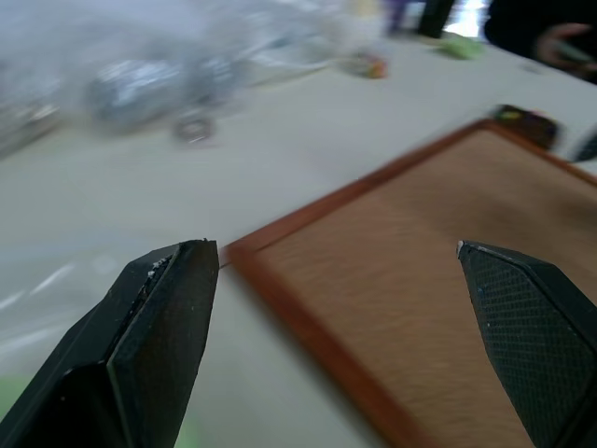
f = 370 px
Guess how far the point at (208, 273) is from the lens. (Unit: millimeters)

About 95 millimeters.

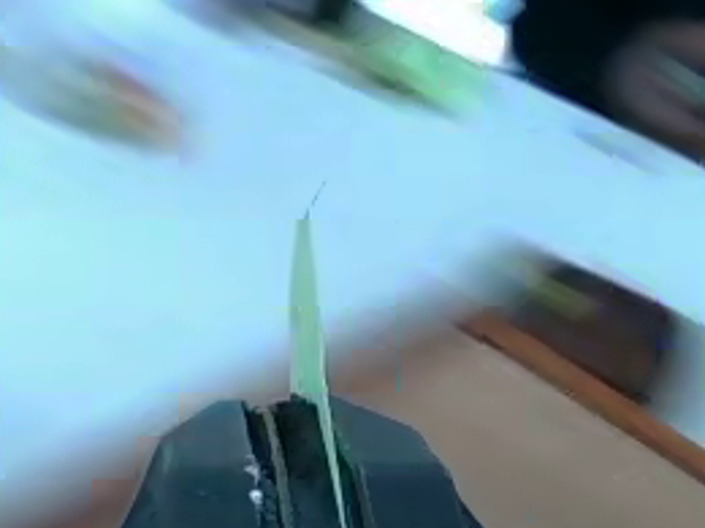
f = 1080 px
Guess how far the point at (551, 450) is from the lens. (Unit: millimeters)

About 381 millimeters.

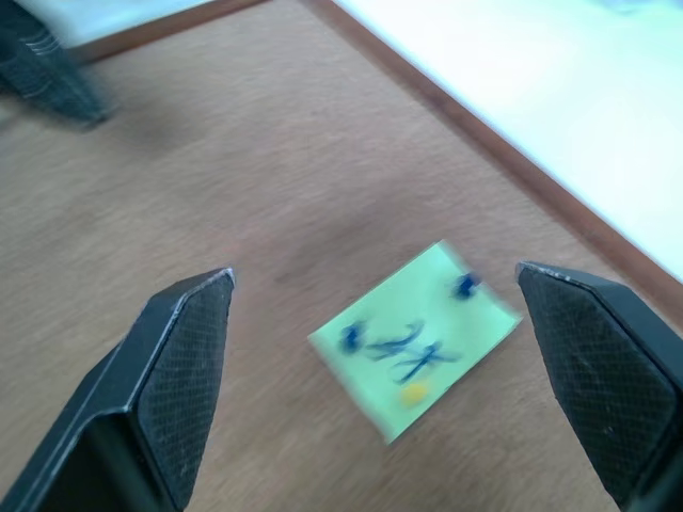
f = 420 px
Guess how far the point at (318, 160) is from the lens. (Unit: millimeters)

About 222 millimeters.

